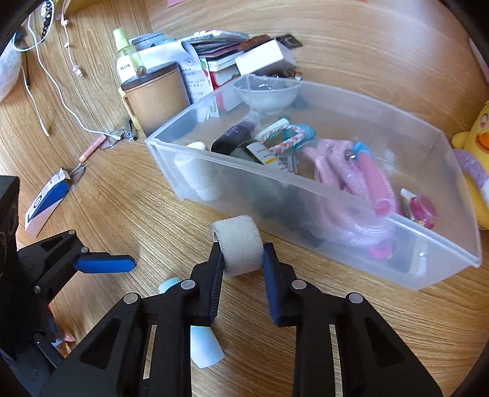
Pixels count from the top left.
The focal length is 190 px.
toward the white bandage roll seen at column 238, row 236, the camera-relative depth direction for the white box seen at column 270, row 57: closer
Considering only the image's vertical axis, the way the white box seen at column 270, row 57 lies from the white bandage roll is up.
